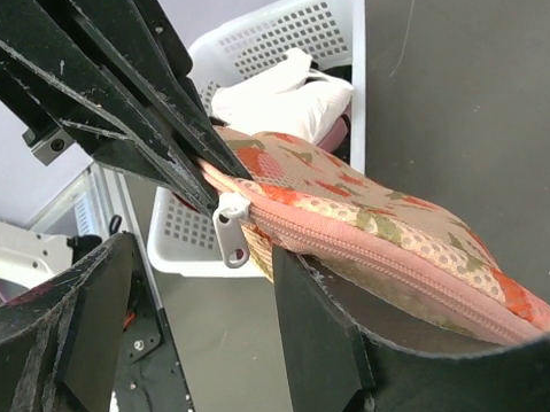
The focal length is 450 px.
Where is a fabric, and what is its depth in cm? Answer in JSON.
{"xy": [449, 263], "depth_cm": 11.5}
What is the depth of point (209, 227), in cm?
60.1
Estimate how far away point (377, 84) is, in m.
0.57
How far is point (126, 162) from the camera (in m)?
0.18
